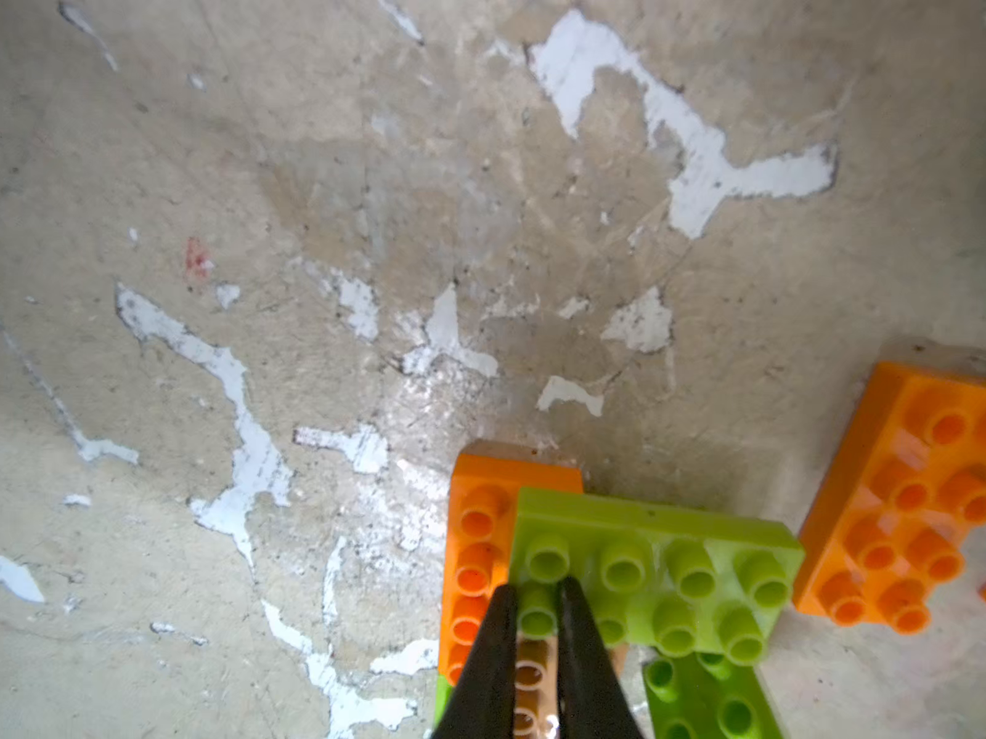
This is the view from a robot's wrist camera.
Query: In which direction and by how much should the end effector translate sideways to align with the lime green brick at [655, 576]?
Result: It comes to 2.7 cm to the right.
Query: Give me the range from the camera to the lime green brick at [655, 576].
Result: 9.3 cm or so.
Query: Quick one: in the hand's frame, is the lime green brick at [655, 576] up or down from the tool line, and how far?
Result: Estimate: 0.7 cm up.
